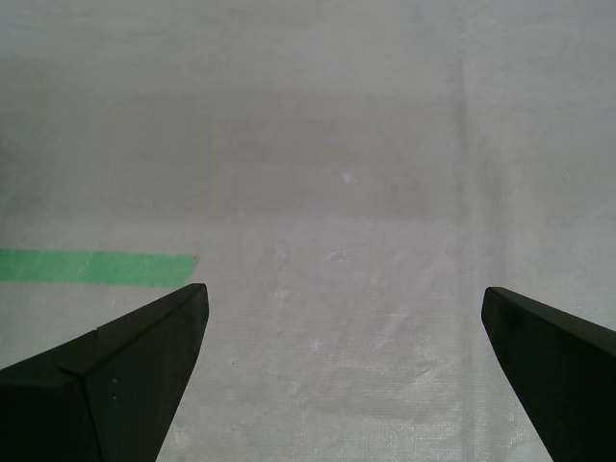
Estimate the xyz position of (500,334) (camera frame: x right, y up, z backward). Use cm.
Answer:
(4.9, -2.7, -9.7)

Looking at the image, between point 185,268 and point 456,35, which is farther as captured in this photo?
point 456,35

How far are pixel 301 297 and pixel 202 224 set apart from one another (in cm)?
7.6

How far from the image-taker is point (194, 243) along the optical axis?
8.95 inches

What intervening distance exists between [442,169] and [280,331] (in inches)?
5.64

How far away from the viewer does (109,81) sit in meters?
0.24

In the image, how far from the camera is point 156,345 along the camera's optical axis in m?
0.08

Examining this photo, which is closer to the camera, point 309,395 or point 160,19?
point 309,395

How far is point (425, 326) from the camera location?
225 mm

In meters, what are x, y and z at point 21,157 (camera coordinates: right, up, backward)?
(-0.183, 0.047, -0.231)

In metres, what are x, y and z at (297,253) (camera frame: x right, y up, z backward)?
(-0.010, -0.013, -0.228)

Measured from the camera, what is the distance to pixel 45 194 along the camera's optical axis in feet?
0.75

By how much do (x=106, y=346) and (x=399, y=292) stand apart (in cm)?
18.5

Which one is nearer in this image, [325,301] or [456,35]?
[325,301]

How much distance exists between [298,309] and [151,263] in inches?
3.68

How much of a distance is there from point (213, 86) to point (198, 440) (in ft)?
0.71

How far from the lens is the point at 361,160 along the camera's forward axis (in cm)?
23.7

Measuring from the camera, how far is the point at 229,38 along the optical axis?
24.4 cm

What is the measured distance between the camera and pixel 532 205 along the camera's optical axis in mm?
238

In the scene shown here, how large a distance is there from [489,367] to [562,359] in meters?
0.17

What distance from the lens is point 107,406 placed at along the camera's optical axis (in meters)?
0.06
